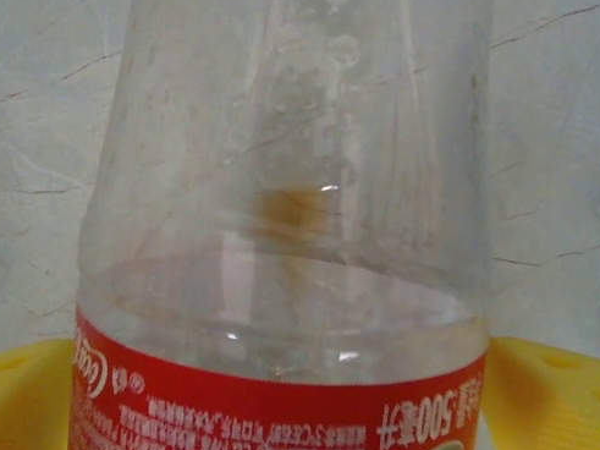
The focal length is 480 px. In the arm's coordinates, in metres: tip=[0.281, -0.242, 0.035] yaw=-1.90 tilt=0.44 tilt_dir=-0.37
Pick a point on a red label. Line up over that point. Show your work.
Red label: at (270, 420)
Going straight down, the gripper lands at: (279, 364)
Offset right in the picture ≈ -0.002 m
Offset up in the picture ≈ 0.009 m, ignoring height (the point only appears below the landing spot because of the viewpoint)
Picture right, in the arm's axes = (cos(yaw), sin(yaw)) = (cos(-1.90), sin(-1.90)) = (-0.323, -0.946)
Picture up, in the arm's axes = (-sin(yaw), cos(yaw)) = (0.946, -0.323)
Move = offset right × picture right + offset up × picture up = -0.002 × (-0.323, -0.946) + 0.009 × (0.946, -0.323) = (0.009, -0.001) m
New position = tip + move = (0.281, -0.242) + (0.009, -0.001) = (0.290, -0.243) m
Length of the move = √(0.009² + (-0.001)²) = 0.009 m
Lined up before moving (within 0.02 m)? 0.009 < 0.02, so yes
